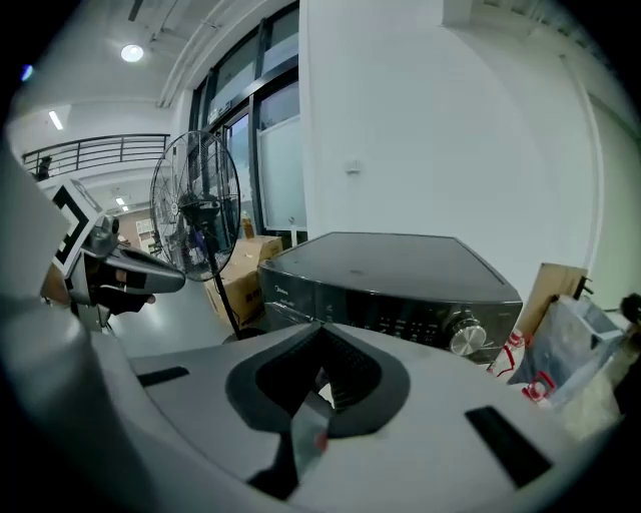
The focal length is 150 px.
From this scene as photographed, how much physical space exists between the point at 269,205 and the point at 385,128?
59.05 inches

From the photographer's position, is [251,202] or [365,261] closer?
[365,261]

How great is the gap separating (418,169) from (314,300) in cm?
87.7

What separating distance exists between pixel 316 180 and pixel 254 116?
1.521m

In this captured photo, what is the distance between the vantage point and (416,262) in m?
0.334

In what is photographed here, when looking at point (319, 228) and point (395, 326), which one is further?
point (319, 228)

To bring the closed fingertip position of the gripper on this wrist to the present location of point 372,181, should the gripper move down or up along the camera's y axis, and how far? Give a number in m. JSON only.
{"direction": "up", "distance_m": 0.464}

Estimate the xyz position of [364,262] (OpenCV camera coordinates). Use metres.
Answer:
(0.099, 0.032, 0.365)

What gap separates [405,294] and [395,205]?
0.757 metres

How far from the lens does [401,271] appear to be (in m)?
0.298

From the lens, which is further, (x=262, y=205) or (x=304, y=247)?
(x=262, y=205)

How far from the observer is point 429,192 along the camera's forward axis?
28.36 inches

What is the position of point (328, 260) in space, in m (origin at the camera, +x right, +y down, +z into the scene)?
(0.011, 0.029, 0.400)

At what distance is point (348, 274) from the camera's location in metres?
0.307

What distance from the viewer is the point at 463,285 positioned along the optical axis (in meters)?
0.212

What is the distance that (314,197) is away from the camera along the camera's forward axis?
1.066 m

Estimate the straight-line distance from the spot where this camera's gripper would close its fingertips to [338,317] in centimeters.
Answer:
19.3

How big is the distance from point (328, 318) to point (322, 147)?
3.518 ft

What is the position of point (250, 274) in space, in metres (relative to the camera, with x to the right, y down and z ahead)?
(-0.633, 0.217, 1.237)

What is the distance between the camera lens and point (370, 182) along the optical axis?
0.871 metres

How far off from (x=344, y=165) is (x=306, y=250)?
717 millimetres

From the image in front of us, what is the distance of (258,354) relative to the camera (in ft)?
0.210

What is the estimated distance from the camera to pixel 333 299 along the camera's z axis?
0.276 m

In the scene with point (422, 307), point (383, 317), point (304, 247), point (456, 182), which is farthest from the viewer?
point (456, 182)

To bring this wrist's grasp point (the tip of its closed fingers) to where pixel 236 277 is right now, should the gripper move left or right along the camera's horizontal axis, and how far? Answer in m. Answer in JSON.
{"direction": "left", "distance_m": 0.715}

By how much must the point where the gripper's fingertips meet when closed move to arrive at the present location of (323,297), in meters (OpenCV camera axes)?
(0.006, 0.040, 0.181)

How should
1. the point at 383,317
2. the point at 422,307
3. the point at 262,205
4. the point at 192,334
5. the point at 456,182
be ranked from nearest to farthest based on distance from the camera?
1. the point at 422,307
2. the point at 383,317
3. the point at 456,182
4. the point at 192,334
5. the point at 262,205
